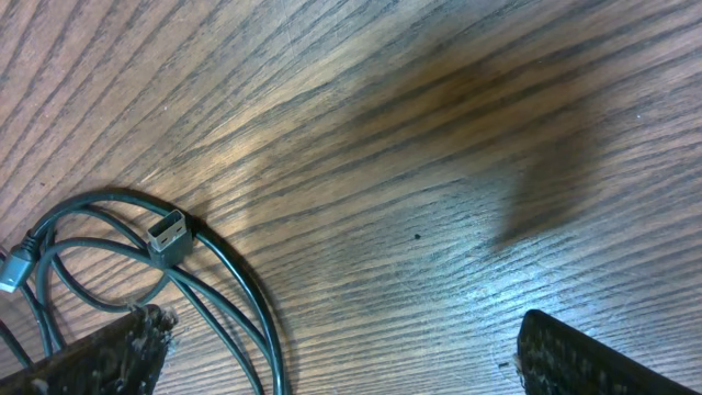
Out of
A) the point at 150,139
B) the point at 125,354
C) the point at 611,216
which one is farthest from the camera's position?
the point at 150,139

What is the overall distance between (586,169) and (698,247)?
0.127 ft

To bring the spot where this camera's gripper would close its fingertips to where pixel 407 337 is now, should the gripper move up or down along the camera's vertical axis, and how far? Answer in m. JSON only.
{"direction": "down", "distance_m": 0.020}

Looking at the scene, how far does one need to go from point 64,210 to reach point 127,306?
55 millimetres

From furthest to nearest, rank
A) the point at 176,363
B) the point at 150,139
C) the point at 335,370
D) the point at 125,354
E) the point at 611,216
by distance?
the point at 176,363
the point at 335,370
the point at 150,139
the point at 611,216
the point at 125,354

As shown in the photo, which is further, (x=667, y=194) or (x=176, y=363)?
(x=176, y=363)

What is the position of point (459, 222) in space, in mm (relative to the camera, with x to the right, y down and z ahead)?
(36, 8, 114)

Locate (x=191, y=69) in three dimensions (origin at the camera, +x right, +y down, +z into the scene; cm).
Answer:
(-5.2, -4.2, 11.7)

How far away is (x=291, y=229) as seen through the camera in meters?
0.132

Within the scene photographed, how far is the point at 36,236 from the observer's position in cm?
16.5

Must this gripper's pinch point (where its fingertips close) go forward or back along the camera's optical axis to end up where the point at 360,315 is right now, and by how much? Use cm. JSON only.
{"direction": "forward", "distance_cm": 4.5}

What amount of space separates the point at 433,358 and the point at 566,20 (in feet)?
0.397

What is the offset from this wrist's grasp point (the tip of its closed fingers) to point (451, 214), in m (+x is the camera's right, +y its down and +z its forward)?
(0.033, -0.029, 0.019)

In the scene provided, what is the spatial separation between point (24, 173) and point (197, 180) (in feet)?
0.297

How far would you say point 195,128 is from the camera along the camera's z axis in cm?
12.6

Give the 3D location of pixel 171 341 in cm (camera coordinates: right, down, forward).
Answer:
(-8.9, 7.3, 17.8)

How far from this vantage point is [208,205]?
0.451 feet

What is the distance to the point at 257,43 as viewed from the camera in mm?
108

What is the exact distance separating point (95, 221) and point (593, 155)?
0.191 m

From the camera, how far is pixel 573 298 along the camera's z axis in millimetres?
115

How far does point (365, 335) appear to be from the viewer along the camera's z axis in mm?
144

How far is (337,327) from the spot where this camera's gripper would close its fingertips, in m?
0.055

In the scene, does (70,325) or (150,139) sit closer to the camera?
(150,139)

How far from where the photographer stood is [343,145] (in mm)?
114

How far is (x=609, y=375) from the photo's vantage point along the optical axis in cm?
6.5

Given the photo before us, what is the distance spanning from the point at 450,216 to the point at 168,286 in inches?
5.09

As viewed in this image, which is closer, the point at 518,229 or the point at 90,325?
the point at 518,229
